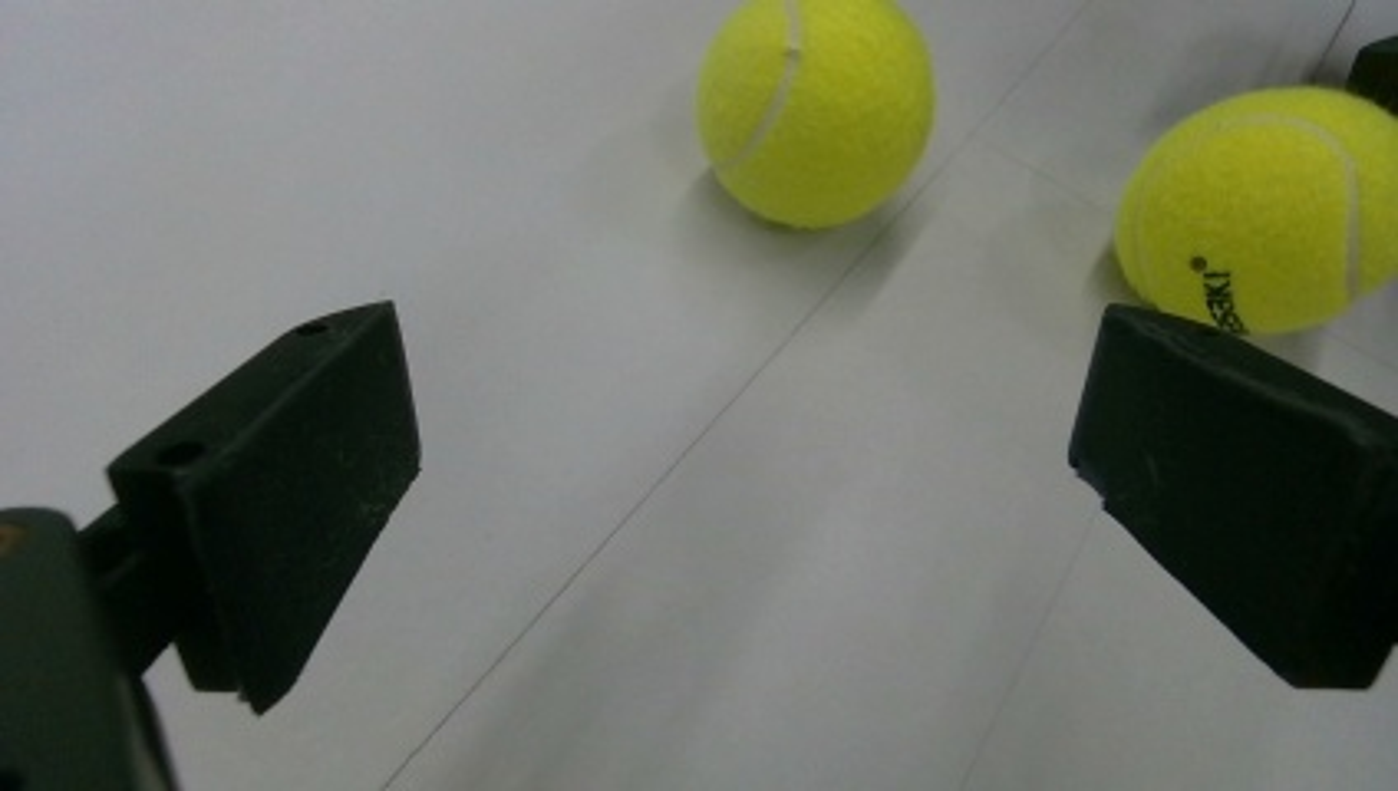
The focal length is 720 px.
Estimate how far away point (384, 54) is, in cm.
24.5
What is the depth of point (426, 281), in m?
0.197
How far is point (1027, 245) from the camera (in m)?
0.231
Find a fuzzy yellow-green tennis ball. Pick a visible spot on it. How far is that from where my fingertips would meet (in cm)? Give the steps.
Where the fingertips would meet: pixel (730, 364), depth ≈ 10.8 cm
Fuzzy yellow-green tennis ball: pixel (819, 97), depth ≈ 17.3 cm
Ahead = object depth - fingertip depth = 17.3 - 10.8 = 6.5 cm
Right of the fingertips ≈ 2.4 cm
Down from the fingertips ≈ -6.8 cm
Total distance = √(ahead² + right² + down²) = √(6.5² + 2.4² + (-6.8)²) = 9.7 cm
